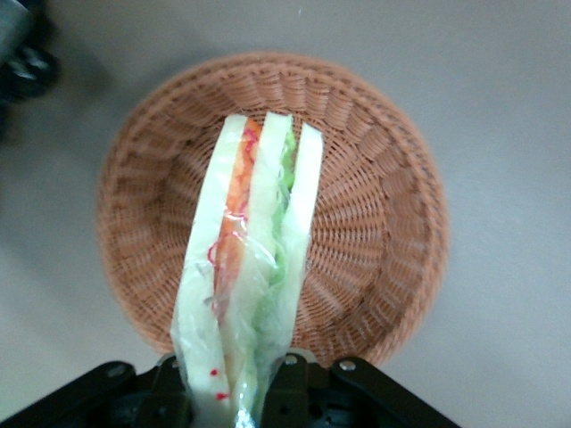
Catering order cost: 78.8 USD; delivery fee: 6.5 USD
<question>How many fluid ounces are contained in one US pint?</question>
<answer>One US pint contains 16 US fluid ounces.</answer>
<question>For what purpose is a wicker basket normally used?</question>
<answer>Holding or carrying items</answer>
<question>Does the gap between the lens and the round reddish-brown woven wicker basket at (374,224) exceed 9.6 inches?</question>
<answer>Yes</answer>
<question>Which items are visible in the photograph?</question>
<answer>A wrapped sandwich, a round wicker basket, black gripper jaws and a partly visible dark object in the upper-left corner are in view.</answer>
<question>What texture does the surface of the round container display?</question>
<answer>It has a woven, ribbed texture.</answer>
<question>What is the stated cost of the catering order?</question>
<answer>78.8 USD</answer>
